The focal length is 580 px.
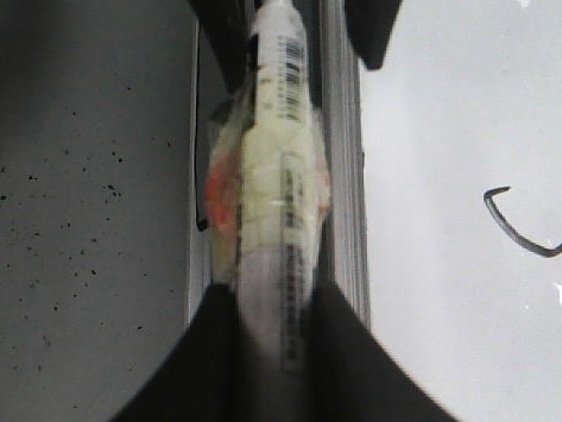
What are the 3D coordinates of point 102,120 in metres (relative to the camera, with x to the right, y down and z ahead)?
(-0.331, -0.167, 1.069)

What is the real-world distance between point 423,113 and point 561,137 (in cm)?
6.5

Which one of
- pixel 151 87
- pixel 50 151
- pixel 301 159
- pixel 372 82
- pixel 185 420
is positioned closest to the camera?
pixel 185 420

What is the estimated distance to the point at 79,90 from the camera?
41.76 inches

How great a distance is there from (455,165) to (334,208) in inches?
2.58

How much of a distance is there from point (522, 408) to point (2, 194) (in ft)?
3.04

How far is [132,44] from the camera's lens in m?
1.11

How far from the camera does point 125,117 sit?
1.09 metres

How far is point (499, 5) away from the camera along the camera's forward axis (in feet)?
0.93

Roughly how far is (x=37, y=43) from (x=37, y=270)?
41.0cm

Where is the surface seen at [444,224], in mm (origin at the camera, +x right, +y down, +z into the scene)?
(79, 6, 283)

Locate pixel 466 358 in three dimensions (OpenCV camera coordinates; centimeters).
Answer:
(8.4, 6.6, 27.1)

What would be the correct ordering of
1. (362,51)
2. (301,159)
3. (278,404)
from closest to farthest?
(278,404), (301,159), (362,51)

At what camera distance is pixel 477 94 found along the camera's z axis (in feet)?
0.93

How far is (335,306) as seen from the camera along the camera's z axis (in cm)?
10.4

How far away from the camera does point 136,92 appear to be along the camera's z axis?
1.10 m

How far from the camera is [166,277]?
1070mm

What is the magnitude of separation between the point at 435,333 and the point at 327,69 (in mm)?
152

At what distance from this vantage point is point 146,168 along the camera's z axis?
1.09 m

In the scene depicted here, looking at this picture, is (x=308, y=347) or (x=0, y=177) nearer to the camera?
(x=308, y=347)

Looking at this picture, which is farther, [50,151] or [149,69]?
[149,69]

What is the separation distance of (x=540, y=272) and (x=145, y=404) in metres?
0.23

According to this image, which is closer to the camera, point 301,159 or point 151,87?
point 301,159
